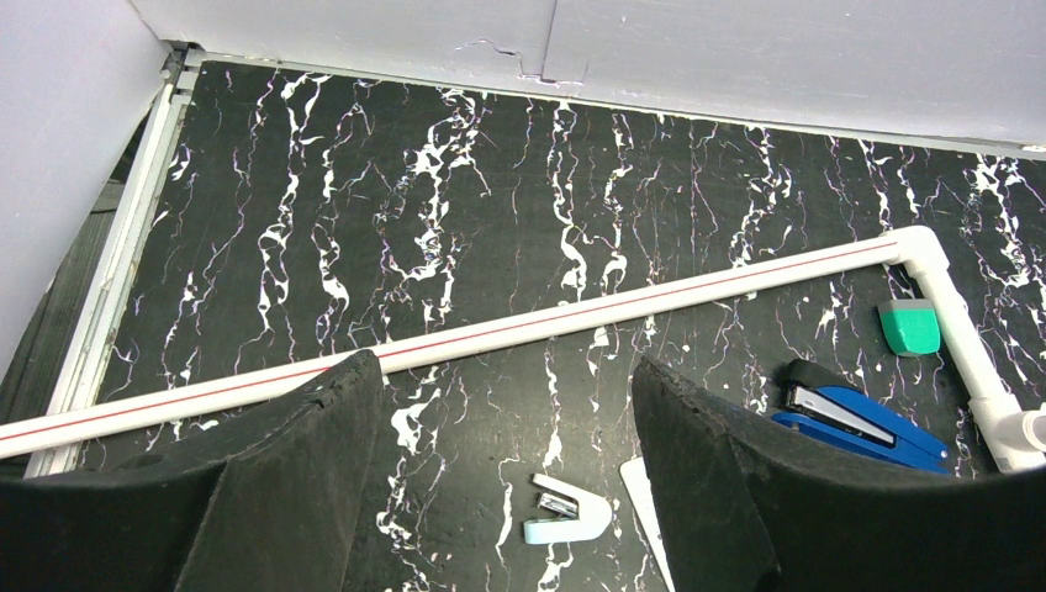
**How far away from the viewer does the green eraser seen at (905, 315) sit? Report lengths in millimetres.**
494 millimetres

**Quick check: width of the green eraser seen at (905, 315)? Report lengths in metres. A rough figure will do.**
0.05 metres

